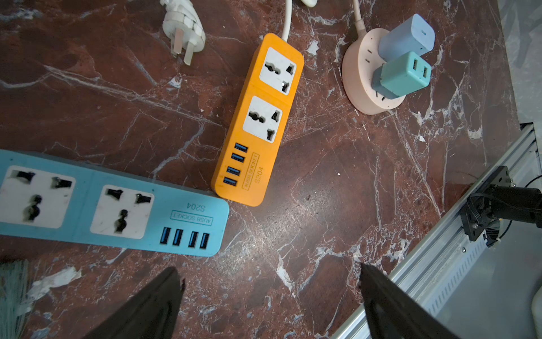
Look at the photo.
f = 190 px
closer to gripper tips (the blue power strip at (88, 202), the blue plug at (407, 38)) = the blue power strip
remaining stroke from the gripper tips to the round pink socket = 0.205 metres
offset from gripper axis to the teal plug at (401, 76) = 0.147 metres to the right, then 0.079 metres up
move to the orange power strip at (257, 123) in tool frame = 0.012 metres to the left, then 0.042 metres up, then 0.120 metres forward
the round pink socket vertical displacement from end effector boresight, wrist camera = 0.088 metres up
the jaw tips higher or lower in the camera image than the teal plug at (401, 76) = lower
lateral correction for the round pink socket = 0.110 metres to the right
